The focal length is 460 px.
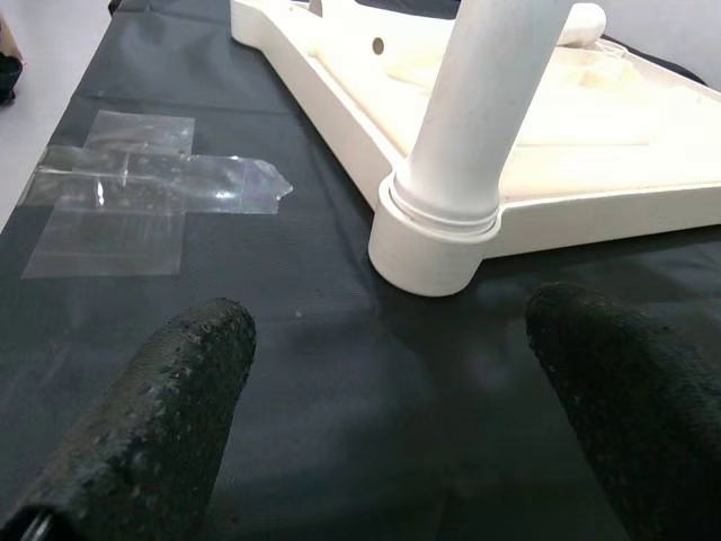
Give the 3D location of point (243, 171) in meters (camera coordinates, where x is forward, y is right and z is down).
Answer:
(0.258, -0.070, -0.055)

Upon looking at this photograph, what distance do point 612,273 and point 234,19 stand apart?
0.386 meters

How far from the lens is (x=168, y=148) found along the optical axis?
0.261 metres

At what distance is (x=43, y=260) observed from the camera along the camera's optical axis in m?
0.180

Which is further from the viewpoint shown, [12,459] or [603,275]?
[603,275]

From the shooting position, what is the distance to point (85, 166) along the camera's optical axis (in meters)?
0.232

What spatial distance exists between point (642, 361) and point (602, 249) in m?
0.226

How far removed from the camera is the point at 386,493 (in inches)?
5.60

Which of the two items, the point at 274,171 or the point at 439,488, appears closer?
the point at 439,488

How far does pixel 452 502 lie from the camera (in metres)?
0.144

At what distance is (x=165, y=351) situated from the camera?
7.0 centimetres

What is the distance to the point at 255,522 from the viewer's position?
129 mm

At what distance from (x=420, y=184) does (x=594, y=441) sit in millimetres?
120

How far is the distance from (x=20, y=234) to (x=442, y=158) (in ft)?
0.578

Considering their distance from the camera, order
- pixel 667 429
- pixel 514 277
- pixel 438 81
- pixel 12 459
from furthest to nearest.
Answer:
pixel 514 277 > pixel 438 81 > pixel 12 459 > pixel 667 429

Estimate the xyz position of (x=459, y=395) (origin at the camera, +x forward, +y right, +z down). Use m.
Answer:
(0.174, 0.035, 0.048)

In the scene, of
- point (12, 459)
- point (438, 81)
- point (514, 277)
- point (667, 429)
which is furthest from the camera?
point (514, 277)

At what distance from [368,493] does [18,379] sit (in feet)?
0.383

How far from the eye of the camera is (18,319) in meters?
0.159

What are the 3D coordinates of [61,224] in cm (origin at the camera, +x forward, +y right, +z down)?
(19.7, -13.4, -2.0)

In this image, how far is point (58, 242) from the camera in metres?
0.189

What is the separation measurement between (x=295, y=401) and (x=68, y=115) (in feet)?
0.767

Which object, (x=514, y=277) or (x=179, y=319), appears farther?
(x=514, y=277)
